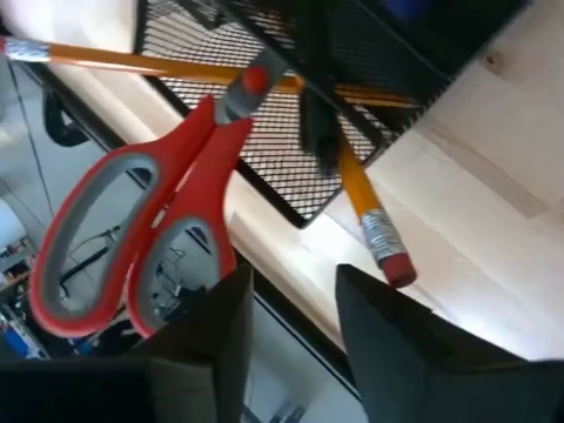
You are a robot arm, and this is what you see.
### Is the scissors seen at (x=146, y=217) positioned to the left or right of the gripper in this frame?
left

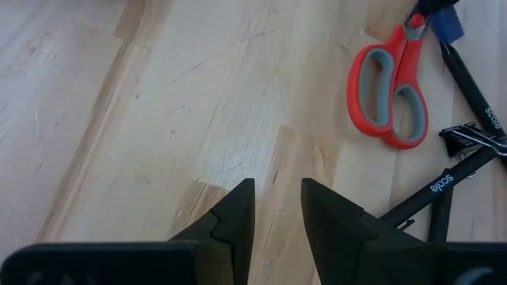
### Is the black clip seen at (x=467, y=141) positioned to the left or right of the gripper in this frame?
right

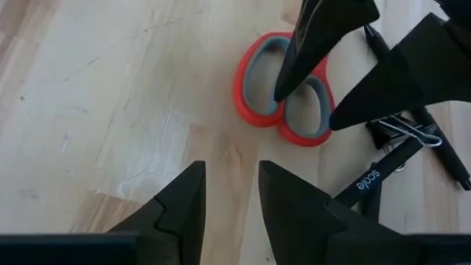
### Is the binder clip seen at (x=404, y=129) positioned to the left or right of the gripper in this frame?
right

